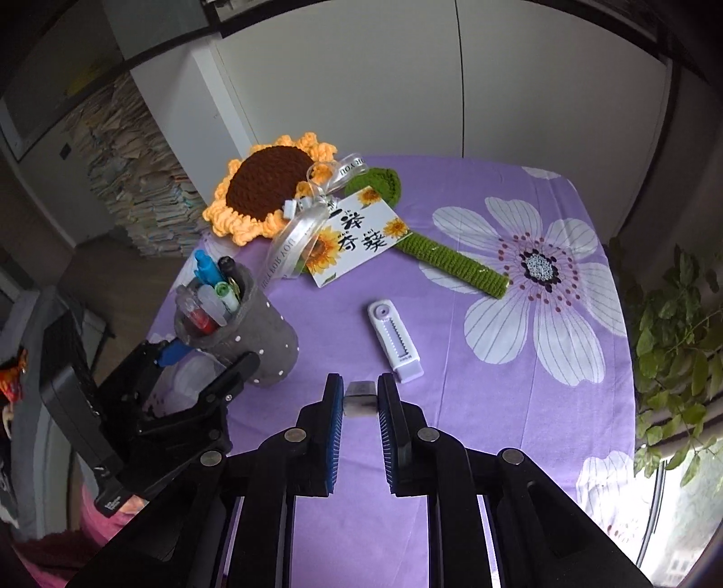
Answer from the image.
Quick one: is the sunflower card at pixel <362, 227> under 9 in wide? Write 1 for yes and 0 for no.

1

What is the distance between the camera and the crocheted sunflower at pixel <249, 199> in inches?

12.5 in, roughly.

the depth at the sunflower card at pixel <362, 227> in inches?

11.4 in or so.

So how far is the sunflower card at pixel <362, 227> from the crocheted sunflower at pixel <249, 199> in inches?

approx 6.2 in

